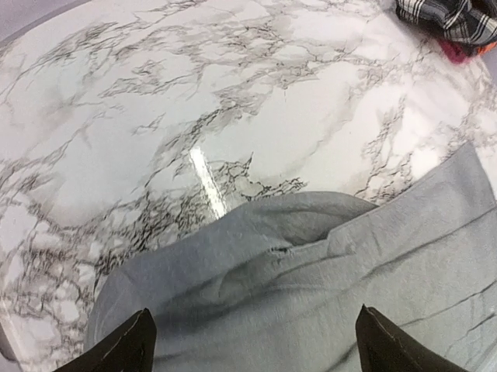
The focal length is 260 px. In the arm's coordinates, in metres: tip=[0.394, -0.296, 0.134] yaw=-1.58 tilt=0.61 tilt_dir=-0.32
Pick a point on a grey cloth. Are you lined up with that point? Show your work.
Grey cloth: at (262, 291)
Going straight down, the gripper lands at: (226, 276)
Gap right in the image ≈ 0.030 m
Gap up in the image ≈ -0.015 m
Image right, in the arm's axes = (cos(yaw), sin(yaw)) = (cos(-1.58), sin(-1.58)) = (-0.009, -1.000)
Image up, in the arm's axes = (-sin(yaw), cos(yaw)) = (1.000, -0.009)
Move = gap right × image right + gap up × image up = 0.030 × (-0.009, -1.000) + (-0.015) × (1.000, -0.009) = (-0.015, -0.030) m
New position = tip + move = (0.394, -0.296) + (-0.015, -0.030) = (0.379, -0.326) m
Length of the move = √((-0.015)² + (-0.030)²) = 0.034 m
Lined up (within 0.02 m)? 0.034 ≥ 0.02, so no
